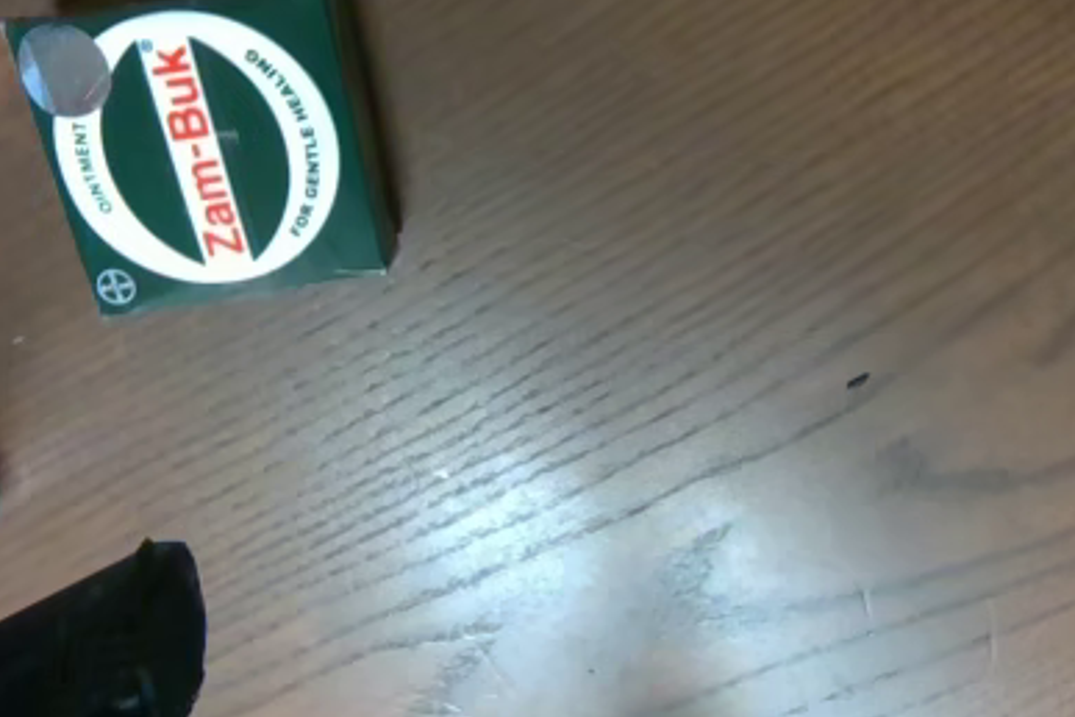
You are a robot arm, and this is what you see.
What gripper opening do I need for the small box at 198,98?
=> 2.5 inches
